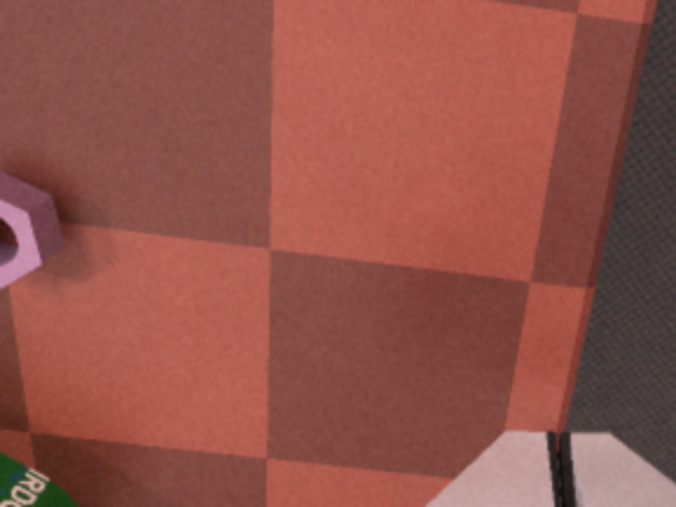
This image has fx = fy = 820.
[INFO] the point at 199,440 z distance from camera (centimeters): 17.2
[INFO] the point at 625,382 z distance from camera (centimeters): 116.4
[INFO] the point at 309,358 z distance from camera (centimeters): 15.9
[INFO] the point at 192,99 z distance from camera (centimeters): 14.2
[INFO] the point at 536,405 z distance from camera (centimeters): 15.5
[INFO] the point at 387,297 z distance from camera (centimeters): 15.1
